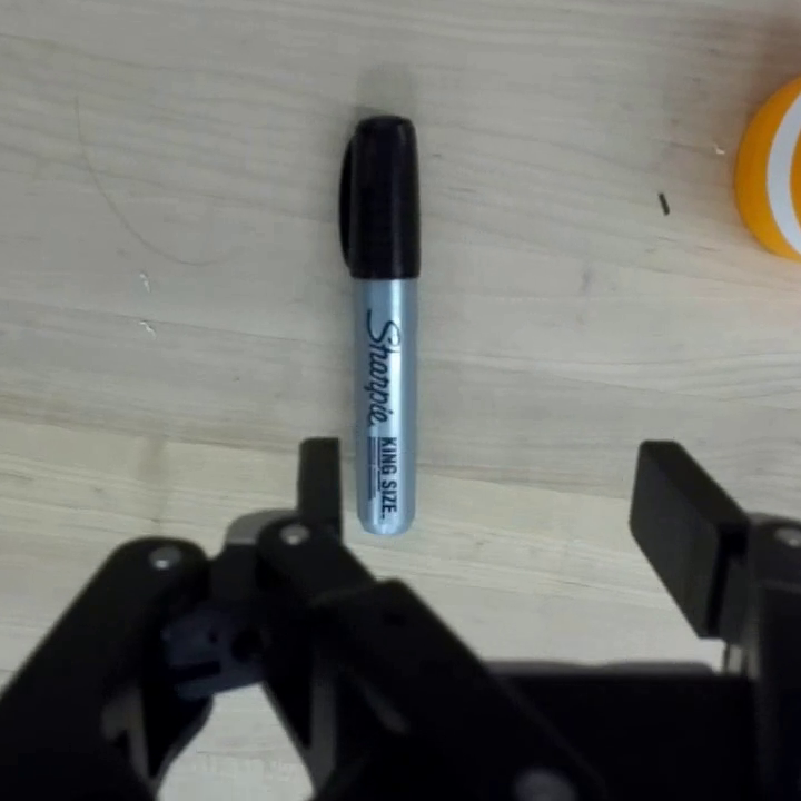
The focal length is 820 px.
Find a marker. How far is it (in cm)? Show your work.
Location: (387, 324)
Edge pixels: (379, 115), (379, 534)
Span in pixels = 534 − 115 = 419 px
Real span ≈ 14.0 cm
Distance = focal length × real span / span in pixels = 820 × 14.0 / 419 = 27.4 cm
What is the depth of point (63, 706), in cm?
8.7
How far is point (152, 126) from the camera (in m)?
0.27
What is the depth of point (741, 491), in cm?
30.5
